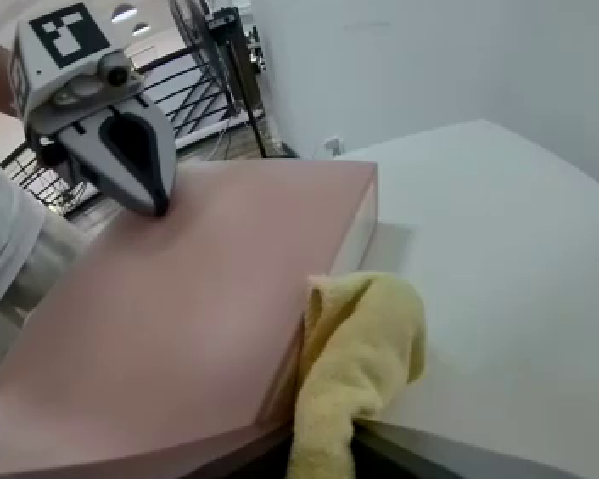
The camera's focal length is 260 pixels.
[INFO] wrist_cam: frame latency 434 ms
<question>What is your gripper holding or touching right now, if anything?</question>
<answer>A yellow cloth</answer>
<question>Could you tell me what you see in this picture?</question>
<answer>A soft yellow cloth is at the bottom against a large pink box-like object on a white surface, while a second gripper with a black-and-white marker reaches in from the upper left, with a fan and black railings behind it.</answer>
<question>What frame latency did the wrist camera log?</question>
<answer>The wrist camera logged a frame latency of 434 ms.</answer>
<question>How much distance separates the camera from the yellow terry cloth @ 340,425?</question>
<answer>0.071 m</answer>
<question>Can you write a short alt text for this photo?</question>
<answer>A wrist-camera view of a yellow cloth held beside a pink box-like object on a white surface, with another gripper at the upper left.</answer>
